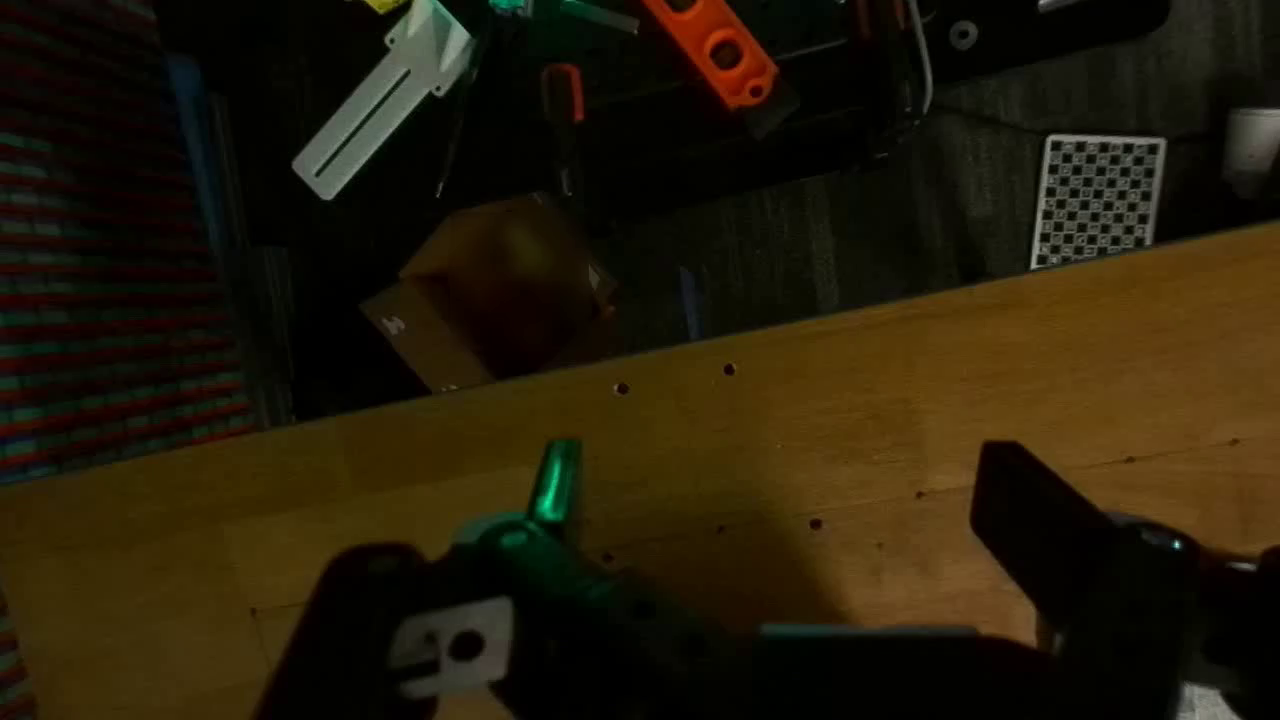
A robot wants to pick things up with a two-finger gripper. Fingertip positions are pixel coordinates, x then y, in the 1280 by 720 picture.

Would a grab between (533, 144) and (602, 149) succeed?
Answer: Yes

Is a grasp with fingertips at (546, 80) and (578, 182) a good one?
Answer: No

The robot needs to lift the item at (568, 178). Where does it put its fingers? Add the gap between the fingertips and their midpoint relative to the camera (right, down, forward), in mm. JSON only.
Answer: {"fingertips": [[535, 140], [595, 139]], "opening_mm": 47, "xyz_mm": [-60, -173, 562]}

